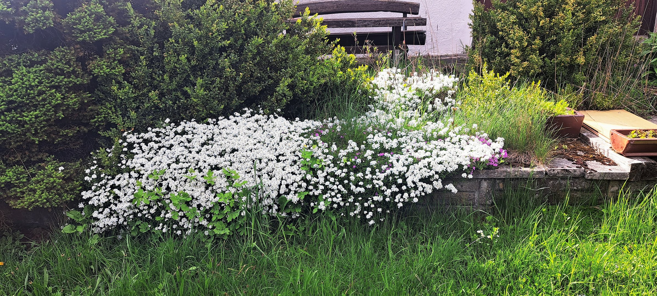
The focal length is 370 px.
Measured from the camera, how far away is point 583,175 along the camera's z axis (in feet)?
8.93

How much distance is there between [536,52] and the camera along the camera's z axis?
13.3 feet

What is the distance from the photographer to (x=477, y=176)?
8.81ft

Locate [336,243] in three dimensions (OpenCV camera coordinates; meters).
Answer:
(0.05, 0.63, 2.42)

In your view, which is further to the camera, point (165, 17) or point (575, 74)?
point (575, 74)

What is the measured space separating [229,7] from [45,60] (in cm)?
139

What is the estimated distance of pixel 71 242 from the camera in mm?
2449

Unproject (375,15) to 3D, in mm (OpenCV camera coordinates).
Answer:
(773, -2178, 6086)

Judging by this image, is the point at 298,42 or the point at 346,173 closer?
the point at 346,173

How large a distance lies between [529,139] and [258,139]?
2.20m

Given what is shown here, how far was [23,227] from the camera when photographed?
267 centimetres

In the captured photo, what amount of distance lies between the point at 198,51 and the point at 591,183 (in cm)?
316

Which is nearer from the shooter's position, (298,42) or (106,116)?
(106,116)

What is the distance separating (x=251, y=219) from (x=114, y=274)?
852 millimetres

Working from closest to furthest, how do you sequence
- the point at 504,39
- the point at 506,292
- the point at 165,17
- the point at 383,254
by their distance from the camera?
1. the point at 506,292
2. the point at 383,254
3. the point at 165,17
4. the point at 504,39

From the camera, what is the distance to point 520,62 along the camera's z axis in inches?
163

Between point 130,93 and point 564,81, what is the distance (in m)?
4.30

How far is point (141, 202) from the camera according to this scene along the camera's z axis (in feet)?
8.05

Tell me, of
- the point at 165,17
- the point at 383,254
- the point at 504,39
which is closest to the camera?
the point at 383,254

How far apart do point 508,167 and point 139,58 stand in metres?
2.89

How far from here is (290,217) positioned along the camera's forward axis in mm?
2580

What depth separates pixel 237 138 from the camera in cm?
279

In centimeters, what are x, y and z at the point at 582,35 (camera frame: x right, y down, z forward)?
(272, -121, 397)
